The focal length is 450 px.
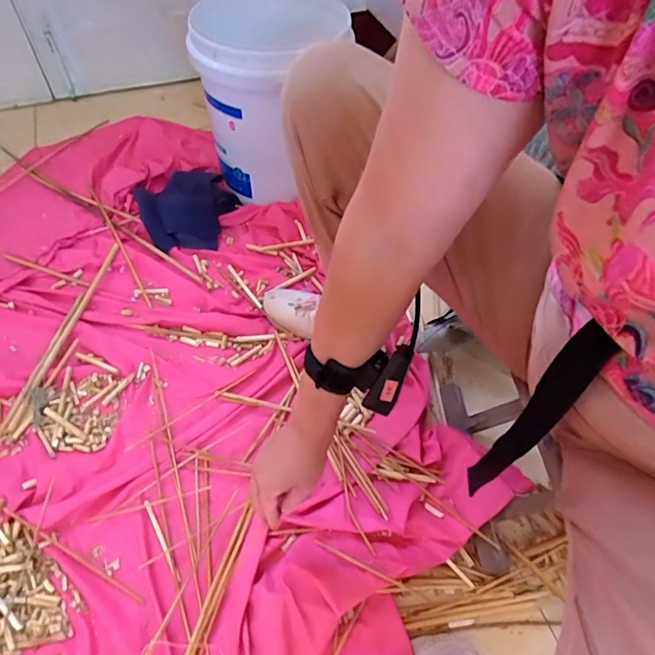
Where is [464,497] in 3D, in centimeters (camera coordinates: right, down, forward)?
(18.8, 23.5, 62.4)

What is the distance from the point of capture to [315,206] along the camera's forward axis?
1.648 ft

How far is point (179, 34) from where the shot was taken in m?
1.245

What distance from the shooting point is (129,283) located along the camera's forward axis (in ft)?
2.792

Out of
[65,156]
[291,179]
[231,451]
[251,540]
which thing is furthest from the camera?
[65,156]

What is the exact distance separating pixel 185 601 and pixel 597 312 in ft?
1.820

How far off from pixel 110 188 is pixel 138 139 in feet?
0.630

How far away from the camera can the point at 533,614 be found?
1.882 ft

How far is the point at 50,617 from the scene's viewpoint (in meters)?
0.529

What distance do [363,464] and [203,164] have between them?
74.6 centimetres

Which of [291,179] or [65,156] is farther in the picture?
[65,156]

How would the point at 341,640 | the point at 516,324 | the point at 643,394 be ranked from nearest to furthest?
the point at 643,394 → the point at 516,324 → the point at 341,640

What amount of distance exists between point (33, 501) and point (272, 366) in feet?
1.296

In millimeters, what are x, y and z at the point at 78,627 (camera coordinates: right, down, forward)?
(-308, 372, 528)

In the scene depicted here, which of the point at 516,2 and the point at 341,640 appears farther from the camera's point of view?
the point at 341,640

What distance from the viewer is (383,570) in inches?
22.37

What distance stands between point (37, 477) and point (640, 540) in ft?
2.297

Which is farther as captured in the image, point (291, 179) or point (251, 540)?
point (291, 179)

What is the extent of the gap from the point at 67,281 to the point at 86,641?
60.5 centimetres

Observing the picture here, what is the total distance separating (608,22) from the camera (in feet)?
0.590

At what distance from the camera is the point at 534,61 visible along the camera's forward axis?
0.688ft

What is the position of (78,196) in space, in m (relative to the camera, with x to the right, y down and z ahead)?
(-0.533, -0.279, 0.965)

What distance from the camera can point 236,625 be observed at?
542mm
